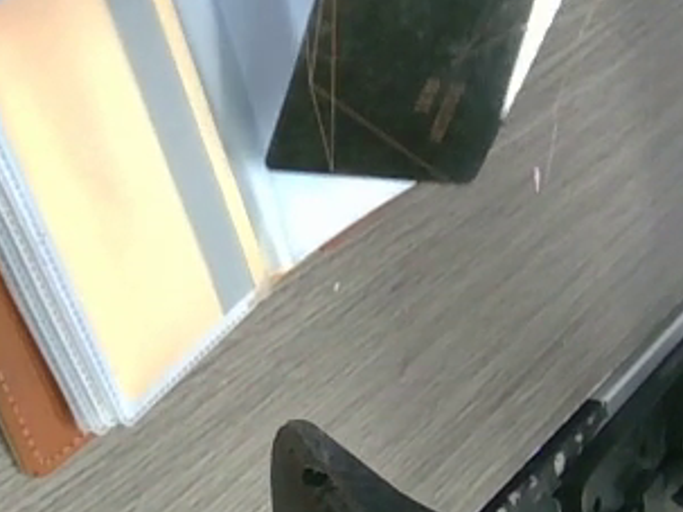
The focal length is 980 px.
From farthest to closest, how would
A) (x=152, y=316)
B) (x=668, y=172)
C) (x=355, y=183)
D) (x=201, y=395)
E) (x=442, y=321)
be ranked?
(x=668, y=172) → (x=442, y=321) → (x=355, y=183) → (x=201, y=395) → (x=152, y=316)

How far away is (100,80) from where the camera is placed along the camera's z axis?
7.60 inches

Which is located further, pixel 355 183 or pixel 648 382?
pixel 648 382

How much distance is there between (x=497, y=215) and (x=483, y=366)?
0.05 meters

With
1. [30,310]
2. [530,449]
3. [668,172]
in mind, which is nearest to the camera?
[30,310]

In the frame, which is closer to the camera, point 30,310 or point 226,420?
point 30,310

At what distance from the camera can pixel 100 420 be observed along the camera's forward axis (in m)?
0.20

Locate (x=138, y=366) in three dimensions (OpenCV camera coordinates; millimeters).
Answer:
(-43, 24, 205)

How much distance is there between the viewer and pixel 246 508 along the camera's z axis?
25.5 centimetres

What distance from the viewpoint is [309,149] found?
0.733 ft

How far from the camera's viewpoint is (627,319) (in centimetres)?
42.5

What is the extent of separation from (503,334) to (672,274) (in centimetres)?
13.5

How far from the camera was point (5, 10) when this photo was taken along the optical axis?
0.574ft

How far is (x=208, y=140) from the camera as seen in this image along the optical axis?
22.0cm

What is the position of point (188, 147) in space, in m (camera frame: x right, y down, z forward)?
(-0.034, -0.024, 0.214)

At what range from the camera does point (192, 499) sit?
9.42 inches

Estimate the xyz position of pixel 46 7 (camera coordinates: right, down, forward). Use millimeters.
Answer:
(-56, -48, 182)

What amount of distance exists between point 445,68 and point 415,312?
108mm

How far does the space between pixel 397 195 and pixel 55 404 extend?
0.14 meters

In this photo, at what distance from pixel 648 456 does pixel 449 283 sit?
0.511ft

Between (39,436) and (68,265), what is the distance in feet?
0.12

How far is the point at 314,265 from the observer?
26.9 cm

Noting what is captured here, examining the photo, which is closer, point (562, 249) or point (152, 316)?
point (152, 316)
